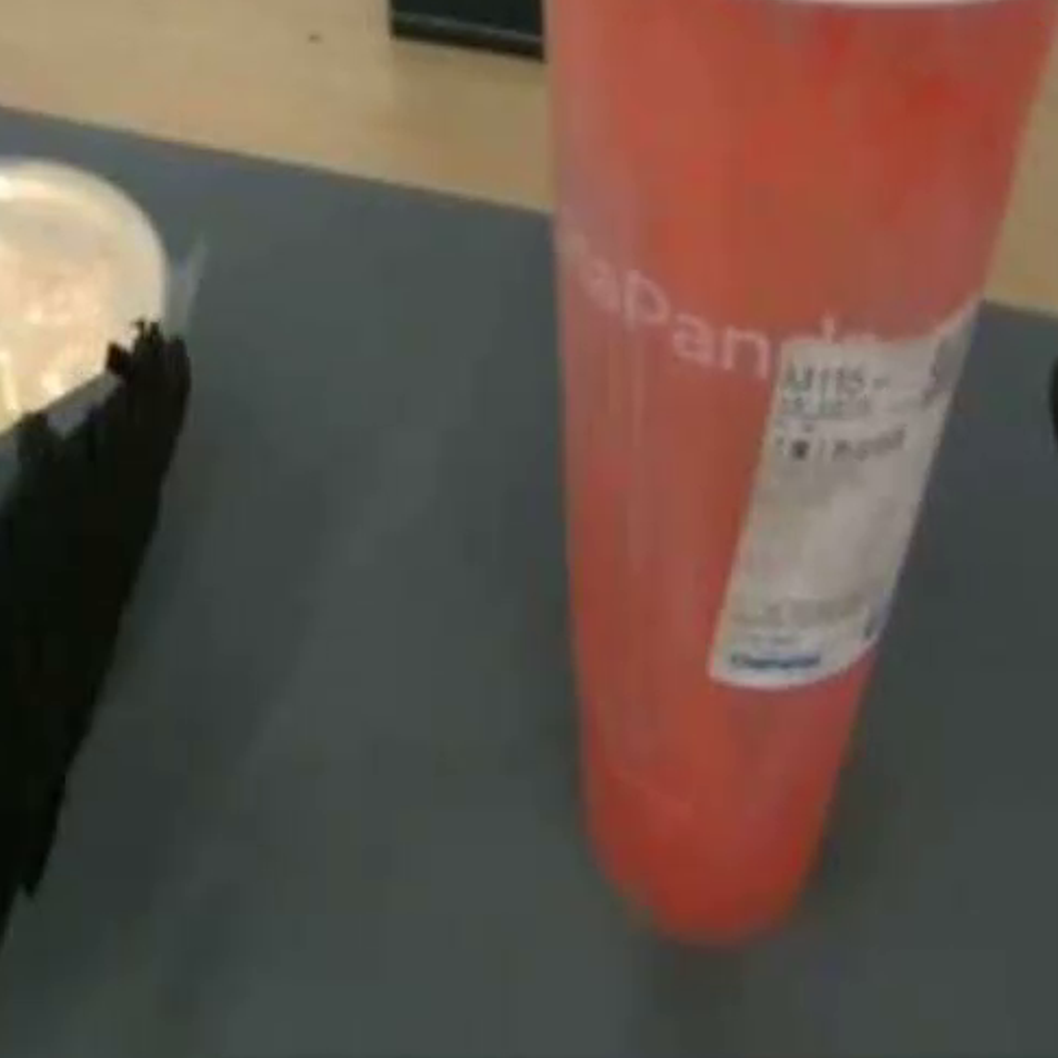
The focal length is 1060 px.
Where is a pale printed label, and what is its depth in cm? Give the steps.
Pixel: (858, 403)
Opposite edges: (788, 687), (875, 338)
Apparent size = √((875 − 788)² + (687 − 338)²) = 360 px
Physical size ≈ 5.7 cm
Distance from the camera = focal length × physical size / apparent size = 1060 × 5.7 / 360 = 16.8 cm
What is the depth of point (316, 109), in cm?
48.5
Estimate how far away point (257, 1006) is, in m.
0.226
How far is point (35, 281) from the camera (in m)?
0.292
